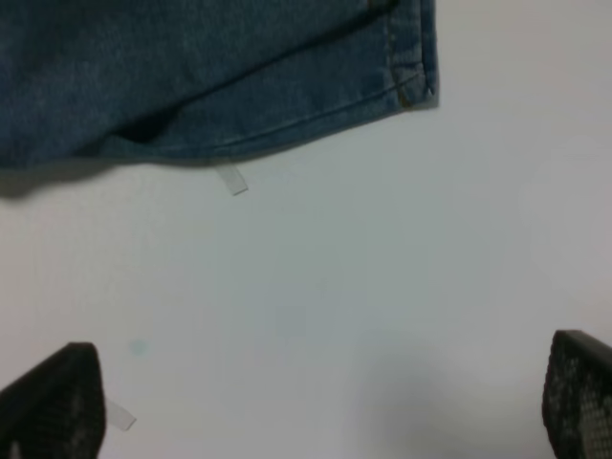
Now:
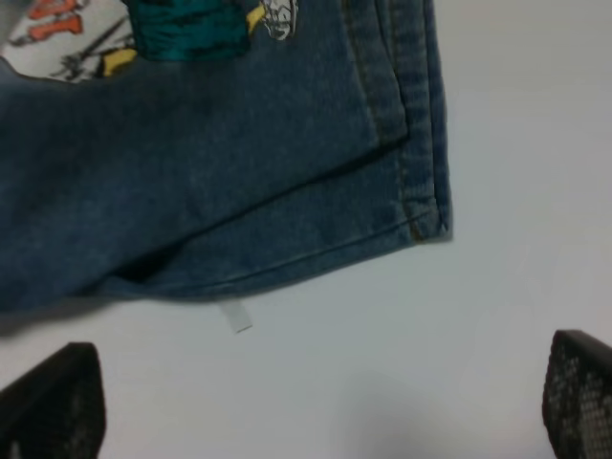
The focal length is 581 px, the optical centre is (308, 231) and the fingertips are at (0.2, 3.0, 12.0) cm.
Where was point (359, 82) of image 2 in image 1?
out of view
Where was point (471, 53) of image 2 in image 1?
out of view
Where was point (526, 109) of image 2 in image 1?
out of view
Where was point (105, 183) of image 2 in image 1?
[101, 44]
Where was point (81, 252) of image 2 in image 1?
[83, 111]
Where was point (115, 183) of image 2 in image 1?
[110, 44]
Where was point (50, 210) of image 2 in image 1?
[49, 70]
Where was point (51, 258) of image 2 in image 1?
[54, 116]
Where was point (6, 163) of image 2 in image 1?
[4, 22]
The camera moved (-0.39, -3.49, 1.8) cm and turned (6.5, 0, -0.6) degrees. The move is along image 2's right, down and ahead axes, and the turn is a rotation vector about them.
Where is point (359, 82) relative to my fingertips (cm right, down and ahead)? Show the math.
In image 1: out of view, so can't triangulate
Estimated depth ≈ 29.0 cm
Right of the camera = (x - centre x) × depth / focal length = (359 - 308) × 29.0 / 581 = 2.5 cm
Down from the camera = (y - centre y) × depth / focal length = (82 - 231) × 29.0 / 581 = -7.4 cm
From the fingertips = (right, down, depth) - fingertips = (2.5, -7.4, 29.0) - (0.2, 3.0, 12.0) = (2.3, -10.4, 17.0) cm
Would closing now pinch that exact spot? no
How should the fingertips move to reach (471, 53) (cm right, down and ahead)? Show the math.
In image 1: out of view, so can't triangulate
Estimated depth ≈ 30.6 cm
Right of the camera = (x - centre x) × depth / focal length = (471 - 308) × 30.6 / 581 = 8.6 cm
Down from the camera = (y - centre y) × depth / focal length = (53 - 231) × 30.6 / 581 = -9.4 cm
From the fingertips = (right, down, depth) - fingertips = (8.6, -9.4, 30.6) - (0.2, 3.0, 12.0) = (8.4, -12.4, 18.6) cm
Would closing now pinch that exact spot? no
